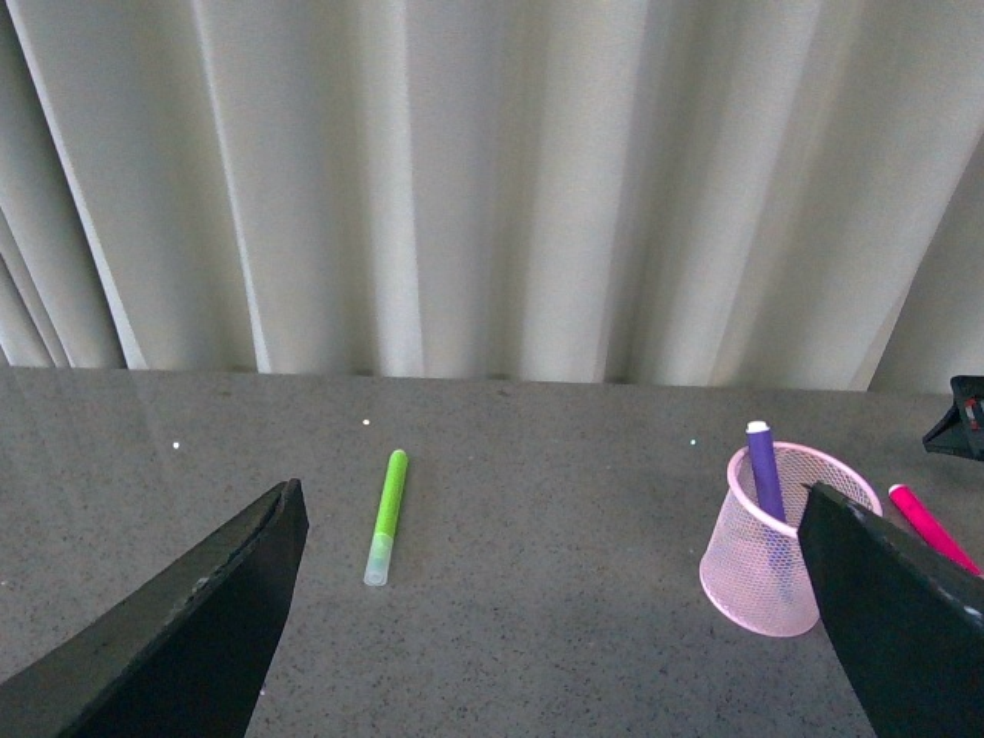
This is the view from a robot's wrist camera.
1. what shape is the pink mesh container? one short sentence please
it's a round cup that's wider at the top than at the bottom.
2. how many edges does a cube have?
12 edges
3. Quick check: fingertips to the lime green marker at (386, 517), along the approach axis, how far? No need to be exact. Don't use digits.
twenty-seven centimetres
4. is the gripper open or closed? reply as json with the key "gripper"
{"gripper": "open"}
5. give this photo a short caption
markers and a pink mesh cup on a gray surface
6. What translation, sideways and vertical only, points the jaws at the lime green marker at (386, 517)? No need to be exact. Don't use digits.
left nine centimetres, down twenty-five centimetres
